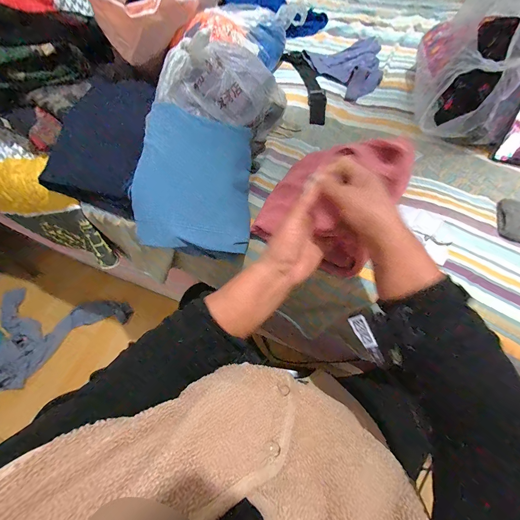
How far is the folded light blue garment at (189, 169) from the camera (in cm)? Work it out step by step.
Edge pixels: (174, 104), (174, 248)
Real span ≈ 25.7 cm
Apparent span = 248 − 104 = 144 px
Focal length ≈ 270 px
Distance = focal length × real span / apparent span = 270 × 25.7 / 144 = 48.2 cm
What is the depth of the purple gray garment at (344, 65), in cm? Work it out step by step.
Edge pixels: (310, 62), (380, 46)
Real span ≈ 20.1 cm
Apparent span = √((380 − 310)² + (62 − 46)²) = 72 px
Distance = focal length × real span / apparent span = 270 × 20.1 / 72 = 75.4 cm
